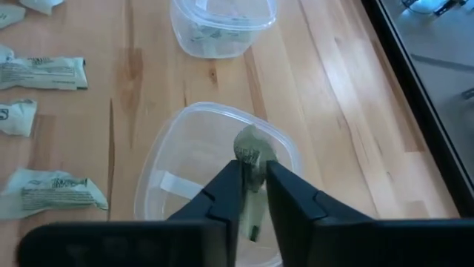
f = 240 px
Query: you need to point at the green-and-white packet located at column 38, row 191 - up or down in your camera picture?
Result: Down, in its own frame.
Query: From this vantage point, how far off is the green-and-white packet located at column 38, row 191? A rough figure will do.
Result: It's about 13 cm away.
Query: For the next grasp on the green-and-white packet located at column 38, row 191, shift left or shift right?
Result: Left, judging by the image.
